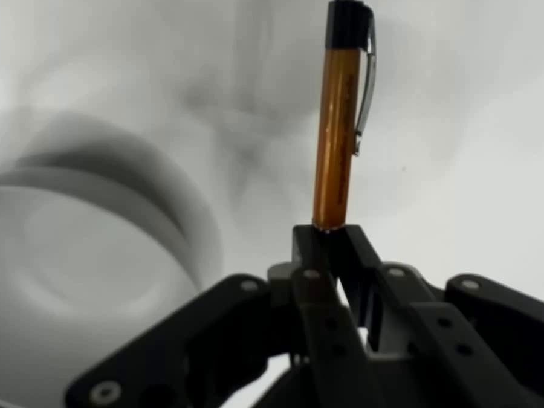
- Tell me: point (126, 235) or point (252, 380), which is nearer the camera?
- point (252, 380)
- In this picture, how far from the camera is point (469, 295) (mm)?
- 118 millimetres
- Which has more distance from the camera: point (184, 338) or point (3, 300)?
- point (3, 300)
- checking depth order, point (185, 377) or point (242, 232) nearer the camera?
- point (185, 377)
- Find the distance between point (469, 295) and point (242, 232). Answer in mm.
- 180 millimetres
